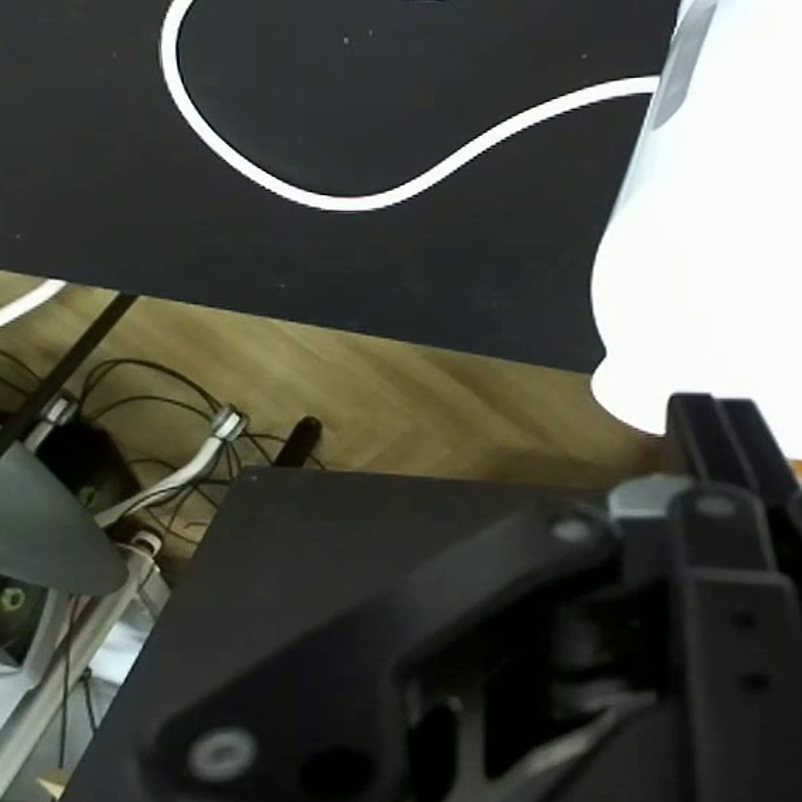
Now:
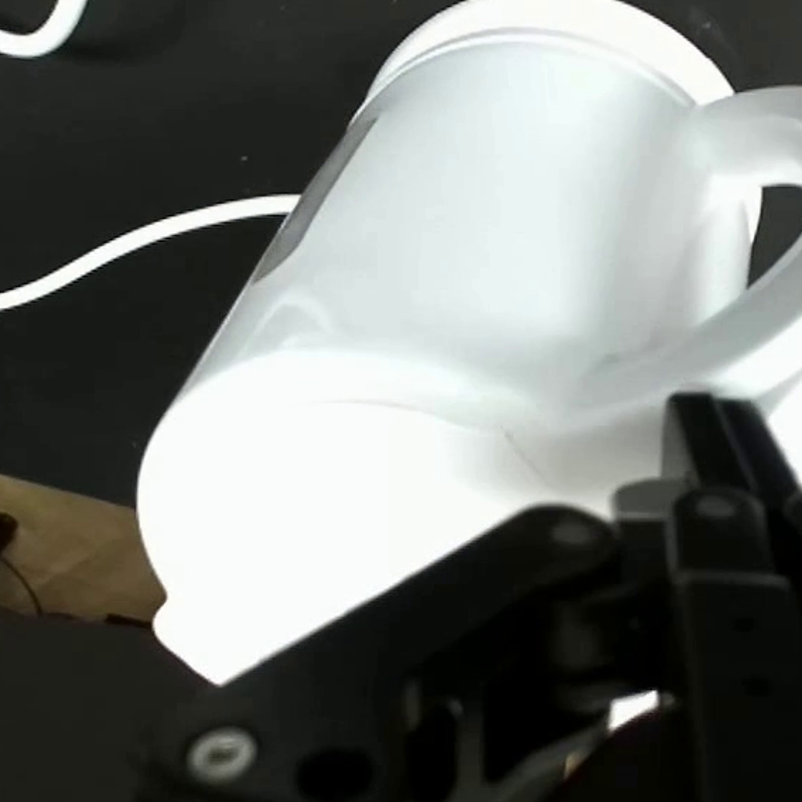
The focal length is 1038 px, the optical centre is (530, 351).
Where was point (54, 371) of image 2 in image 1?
[431, 249]
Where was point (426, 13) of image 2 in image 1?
out of view
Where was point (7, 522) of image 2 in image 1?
[314, 424]
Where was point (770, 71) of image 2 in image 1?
out of view
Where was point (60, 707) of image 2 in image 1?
[417, 544]
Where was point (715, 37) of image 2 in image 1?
out of view
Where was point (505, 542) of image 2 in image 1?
on the gripper
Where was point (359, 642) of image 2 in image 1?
on the gripper
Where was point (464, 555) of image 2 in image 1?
on the gripper
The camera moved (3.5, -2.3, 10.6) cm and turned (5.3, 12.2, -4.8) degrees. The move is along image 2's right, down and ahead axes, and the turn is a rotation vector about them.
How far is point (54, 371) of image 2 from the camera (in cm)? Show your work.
Same point in image 1: (431, 249)
Lens distortion: small
Without the rotation = (431, 249) rotated by (-5.3, -12.2, 4.8) degrees = (206, 326)
Parallax in x = 206 - 54 = 152 px
Pixels from centre = 206 - 530 = -324 px
Depth = (focal length * move right - pixels from centre * move ahead) / parallax = (1038 * 3.5 - (-324) * 10.6) / 152 = (3633 - (-3434.4)) / 152 = 7067.4 / 152 = 46.5 cm
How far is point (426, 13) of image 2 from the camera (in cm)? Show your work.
Same point in image 1: out of view, so can't triangulate
Estimated depth ≈ 32.5 cm
